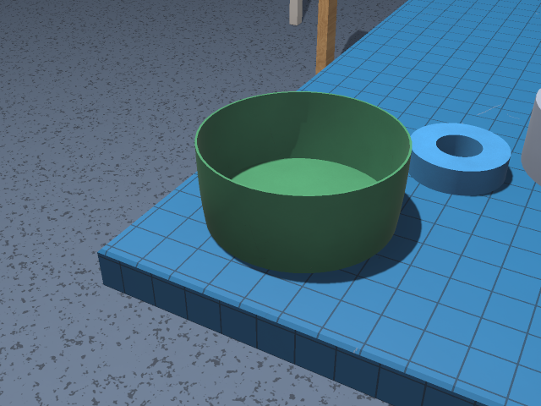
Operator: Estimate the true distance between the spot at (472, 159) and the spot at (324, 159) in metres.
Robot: 0.101
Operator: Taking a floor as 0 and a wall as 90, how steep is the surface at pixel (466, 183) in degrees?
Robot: 90
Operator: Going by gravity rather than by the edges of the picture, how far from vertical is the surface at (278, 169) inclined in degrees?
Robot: 90
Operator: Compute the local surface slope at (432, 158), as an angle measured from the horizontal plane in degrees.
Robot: 1
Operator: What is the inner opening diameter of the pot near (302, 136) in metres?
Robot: 0.127
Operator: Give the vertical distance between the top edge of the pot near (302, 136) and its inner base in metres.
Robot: 0.051
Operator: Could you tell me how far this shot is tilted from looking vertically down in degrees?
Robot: 56
